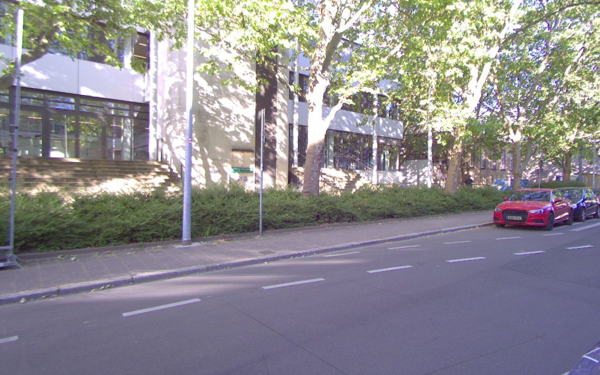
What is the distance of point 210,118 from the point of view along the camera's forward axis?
17.0 meters

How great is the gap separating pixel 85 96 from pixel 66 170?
21.6 ft

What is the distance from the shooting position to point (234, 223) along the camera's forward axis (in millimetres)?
9123

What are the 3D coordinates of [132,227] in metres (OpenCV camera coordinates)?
(-3.59, 0.82, 7.74)

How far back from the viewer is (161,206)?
28.0 ft

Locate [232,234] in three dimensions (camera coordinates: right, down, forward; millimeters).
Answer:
(-1690, 1126, 9010)

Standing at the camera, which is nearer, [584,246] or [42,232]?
[42,232]

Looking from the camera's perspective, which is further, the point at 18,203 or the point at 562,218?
the point at 562,218

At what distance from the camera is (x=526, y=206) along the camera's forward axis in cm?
1194

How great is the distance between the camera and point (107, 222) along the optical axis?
24.7 ft

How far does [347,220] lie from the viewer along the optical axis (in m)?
11.7

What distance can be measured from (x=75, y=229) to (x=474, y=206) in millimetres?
16297

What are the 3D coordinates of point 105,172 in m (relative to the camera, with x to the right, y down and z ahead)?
(-7.65, -0.57, 14.19)

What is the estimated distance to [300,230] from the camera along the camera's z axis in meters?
10.1

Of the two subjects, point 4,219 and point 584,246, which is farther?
point 584,246

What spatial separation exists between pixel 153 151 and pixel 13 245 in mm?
10349

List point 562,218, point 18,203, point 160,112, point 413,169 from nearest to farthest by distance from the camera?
1. point 18,203
2. point 562,218
3. point 160,112
4. point 413,169

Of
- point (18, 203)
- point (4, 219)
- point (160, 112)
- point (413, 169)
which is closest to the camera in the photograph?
point (4, 219)

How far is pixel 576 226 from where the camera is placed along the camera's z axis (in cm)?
1204

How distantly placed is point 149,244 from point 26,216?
219 centimetres

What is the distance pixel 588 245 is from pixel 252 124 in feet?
47.5

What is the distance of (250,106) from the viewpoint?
722 inches

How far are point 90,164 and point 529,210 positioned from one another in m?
16.5
